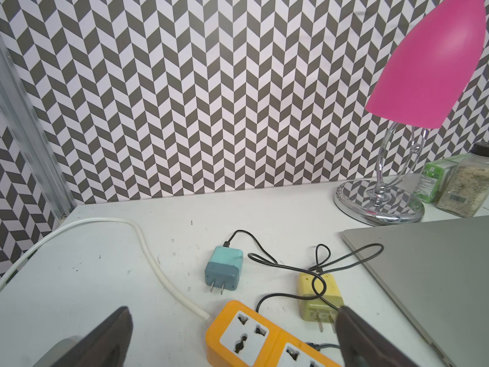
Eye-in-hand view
how far the orange power strip located at (245, 340) from gripper fingers
Report lengths in centimeters.
Answer:
10.6
how far the grey laptop located at (433, 268) from gripper fingers
Report lengths in centimeters.
Answer:
31.7
how far the teal charger located at (225, 263) from gripper fingers
Report lengths in centimeters.
Answer:
16.3
